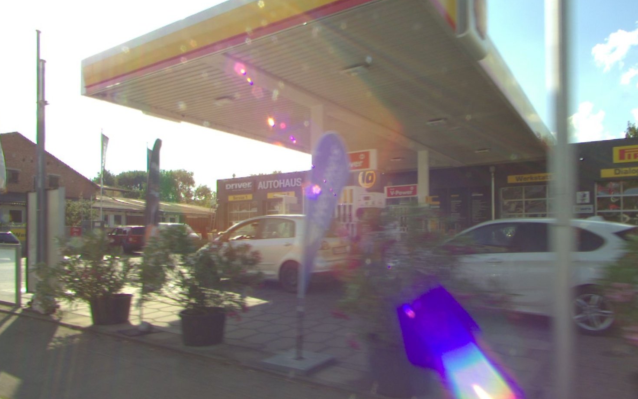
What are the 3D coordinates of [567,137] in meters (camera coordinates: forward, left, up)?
(2.67, -1.62, 0.39)

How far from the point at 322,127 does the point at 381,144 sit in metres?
6.15

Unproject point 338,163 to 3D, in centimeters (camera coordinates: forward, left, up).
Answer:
(469, -23, 38)

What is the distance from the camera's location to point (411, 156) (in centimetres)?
1960

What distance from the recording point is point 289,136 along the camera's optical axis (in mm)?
16380

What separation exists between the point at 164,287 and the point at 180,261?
105 cm

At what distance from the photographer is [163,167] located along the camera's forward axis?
6.18 metres

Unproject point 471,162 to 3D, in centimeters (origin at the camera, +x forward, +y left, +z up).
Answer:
(2078, -764, 180)

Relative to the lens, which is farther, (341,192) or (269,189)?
(269,189)

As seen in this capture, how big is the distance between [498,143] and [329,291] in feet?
37.4

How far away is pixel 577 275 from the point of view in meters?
2.61

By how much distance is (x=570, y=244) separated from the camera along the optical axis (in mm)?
2602

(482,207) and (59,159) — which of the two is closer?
(482,207)

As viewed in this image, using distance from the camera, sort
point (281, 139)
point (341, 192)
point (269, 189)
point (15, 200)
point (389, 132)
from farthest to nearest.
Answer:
point (15, 200), point (269, 189), point (281, 139), point (389, 132), point (341, 192)

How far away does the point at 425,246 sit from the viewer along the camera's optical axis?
9.70ft

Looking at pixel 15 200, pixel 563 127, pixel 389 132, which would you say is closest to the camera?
pixel 563 127

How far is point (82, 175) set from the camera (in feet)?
162

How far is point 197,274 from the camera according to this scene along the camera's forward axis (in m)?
4.82

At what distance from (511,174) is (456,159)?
295 centimetres

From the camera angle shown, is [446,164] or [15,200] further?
[15,200]

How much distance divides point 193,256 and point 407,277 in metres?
2.43

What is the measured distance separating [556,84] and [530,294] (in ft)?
13.2

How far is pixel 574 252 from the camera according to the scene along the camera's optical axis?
102 inches
